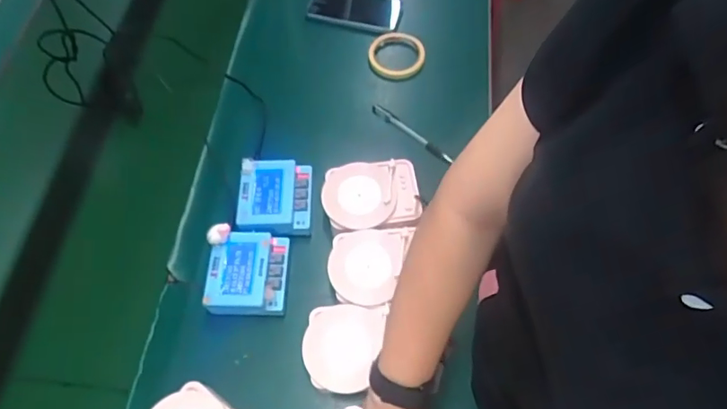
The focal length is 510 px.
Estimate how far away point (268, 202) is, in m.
0.706
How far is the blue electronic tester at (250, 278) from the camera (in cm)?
67.7
